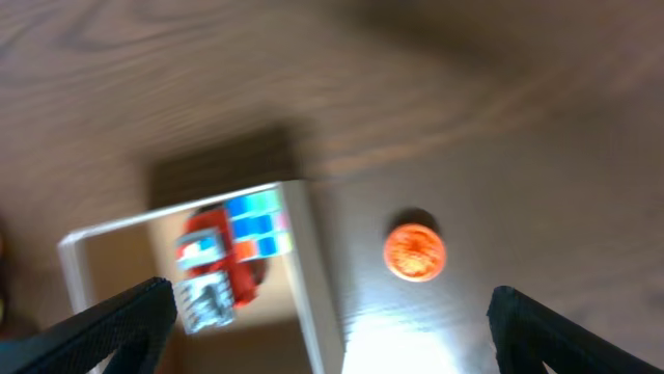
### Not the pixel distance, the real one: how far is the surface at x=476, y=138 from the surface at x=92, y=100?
16 inches

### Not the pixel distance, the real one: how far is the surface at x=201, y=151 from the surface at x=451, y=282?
11 inches

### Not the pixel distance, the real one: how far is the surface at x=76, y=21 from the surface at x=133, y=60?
3 inches

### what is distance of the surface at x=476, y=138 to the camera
13 inches

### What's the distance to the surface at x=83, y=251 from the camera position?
11 inches

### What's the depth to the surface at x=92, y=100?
15 inches

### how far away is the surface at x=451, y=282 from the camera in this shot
13 inches

